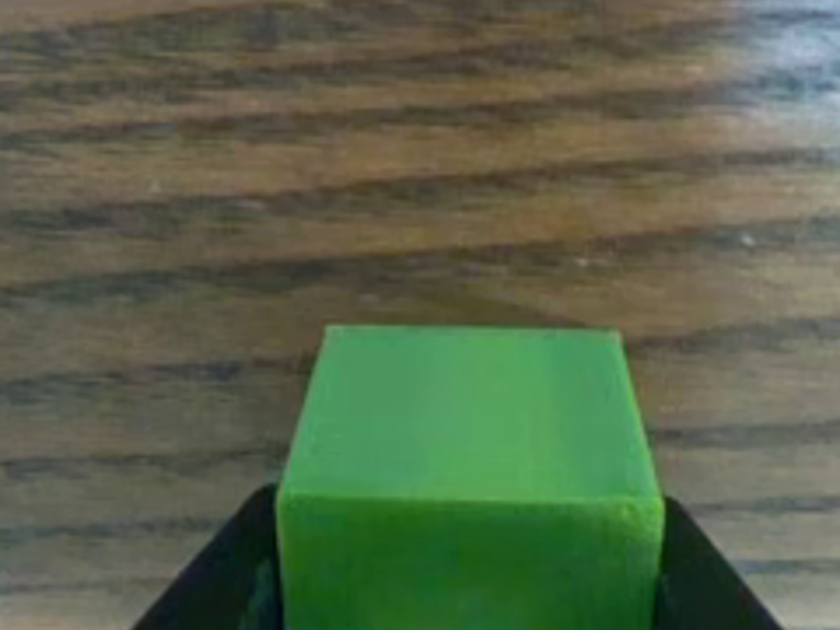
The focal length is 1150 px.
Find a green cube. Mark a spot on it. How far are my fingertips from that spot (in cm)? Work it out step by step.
Where the fingertips would meet: pixel (457, 557), depth ≈ 9.9 cm
Green cube: pixel (470, 495), depth ≈ 7.5 cm
Forward = object depth − fingertip depth = 7.5 − 9.9 = -2.4 cm
Right of the fingertips ≈ 0.1 cm
Down from the fingertips ≈ -1.2 cm
Total distance = √(forward² + right² + down²) = √((-2.4)² + 0.1² + (-1.2)²) = 2.7 cm
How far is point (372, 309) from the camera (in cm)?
10.0
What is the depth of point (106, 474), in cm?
10.7
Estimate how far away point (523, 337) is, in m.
0.099
